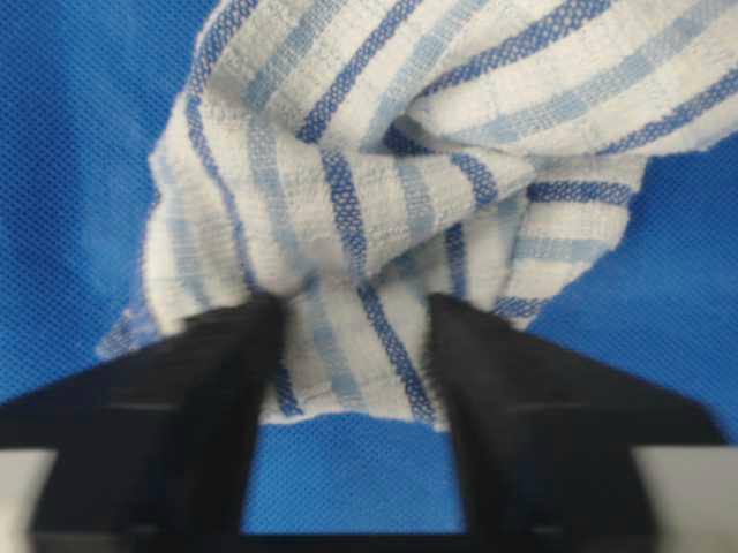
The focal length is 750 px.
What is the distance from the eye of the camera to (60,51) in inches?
6.55

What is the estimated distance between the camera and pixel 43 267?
0.563 ft

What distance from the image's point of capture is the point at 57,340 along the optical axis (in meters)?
0.174

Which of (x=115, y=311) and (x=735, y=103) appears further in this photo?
(x=115, y=311)

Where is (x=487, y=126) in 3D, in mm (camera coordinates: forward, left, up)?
(157, -26, 34)

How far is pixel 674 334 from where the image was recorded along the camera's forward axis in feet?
0.621

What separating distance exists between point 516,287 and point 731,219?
60 millimetres

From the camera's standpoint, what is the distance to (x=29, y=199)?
6.66 inches

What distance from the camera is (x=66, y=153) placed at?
17.0 centimetres

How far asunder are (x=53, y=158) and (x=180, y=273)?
42 millimetres

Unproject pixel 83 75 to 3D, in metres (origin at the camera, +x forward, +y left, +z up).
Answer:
(0.168, 0.063, 0.048)

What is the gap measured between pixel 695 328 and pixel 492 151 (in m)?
0.075

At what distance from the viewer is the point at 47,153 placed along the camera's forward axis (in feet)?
0.553

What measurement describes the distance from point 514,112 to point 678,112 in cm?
3.3

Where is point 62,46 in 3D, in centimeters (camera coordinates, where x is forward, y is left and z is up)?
(16.6, 6.7, 5.4)

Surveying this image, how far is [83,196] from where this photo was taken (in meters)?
0.172

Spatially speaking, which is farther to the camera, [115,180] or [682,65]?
[115,180]

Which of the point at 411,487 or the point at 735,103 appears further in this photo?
the point at 411,487

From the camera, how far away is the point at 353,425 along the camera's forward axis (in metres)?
0.186

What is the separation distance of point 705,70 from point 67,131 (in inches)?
5.18
